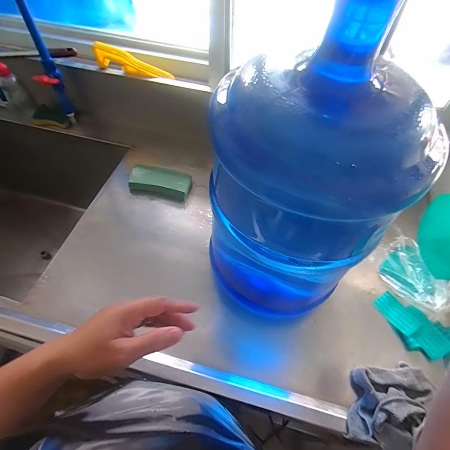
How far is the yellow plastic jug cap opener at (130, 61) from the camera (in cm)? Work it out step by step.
Endpoints: (92, 51), (174, 77)
Actual size ≈ 22.2 cm
Size in the image = √((174 - 92)² + (77 - 51)²) = 86 px
Focal length ≈ 290 px
Distance from the camera = focal length · actual size / size in the image = 290 · 22.2 / 86 = 74.9 cm
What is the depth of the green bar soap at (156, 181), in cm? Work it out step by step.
Endpoints: (129, 177), (190, 188)
Actual size ≈ 15.5 cm
Size in the image = √((190 - 129)² + (188 - 177)²) = 62 px
Distance from the camera = focal length · actual size / size in the image = 290 · 15.5 / 62 = 72.5 cm
